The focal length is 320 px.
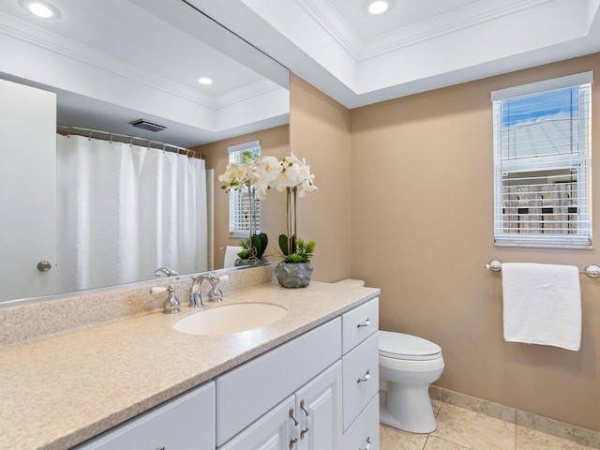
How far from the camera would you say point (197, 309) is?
1282 mm

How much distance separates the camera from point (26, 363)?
781 mm

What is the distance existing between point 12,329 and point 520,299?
7.57 feet

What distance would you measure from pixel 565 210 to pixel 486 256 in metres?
0.49

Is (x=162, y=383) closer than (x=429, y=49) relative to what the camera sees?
Yes

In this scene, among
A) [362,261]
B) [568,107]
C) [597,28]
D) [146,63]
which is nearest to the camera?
[146,63]

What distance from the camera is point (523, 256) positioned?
1927 millimetres

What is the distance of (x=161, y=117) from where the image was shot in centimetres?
137

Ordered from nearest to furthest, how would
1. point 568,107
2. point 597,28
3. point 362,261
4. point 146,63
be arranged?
point 146,63 < point 597,28 < point 568,107 < point 362,261

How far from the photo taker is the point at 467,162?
6.87ft

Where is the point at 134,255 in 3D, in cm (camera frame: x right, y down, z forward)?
(-65, 12, 125)

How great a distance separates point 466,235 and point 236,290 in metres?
1.52

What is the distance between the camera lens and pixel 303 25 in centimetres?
170

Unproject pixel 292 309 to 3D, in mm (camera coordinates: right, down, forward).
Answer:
(-28, 343, 1287)

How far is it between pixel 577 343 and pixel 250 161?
200 centimetres

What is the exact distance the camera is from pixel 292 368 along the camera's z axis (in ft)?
3.42

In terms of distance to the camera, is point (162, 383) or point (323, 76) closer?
point (162, 383)

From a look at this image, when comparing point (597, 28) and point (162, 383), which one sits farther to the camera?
point (597, 28)

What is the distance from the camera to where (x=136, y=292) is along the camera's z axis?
3.92 ft

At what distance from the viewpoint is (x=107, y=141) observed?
46.6 inches

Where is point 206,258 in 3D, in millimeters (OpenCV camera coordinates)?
(-449, 160, 1535)

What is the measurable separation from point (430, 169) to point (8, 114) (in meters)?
2.18

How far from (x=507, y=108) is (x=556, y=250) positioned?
3.00ft
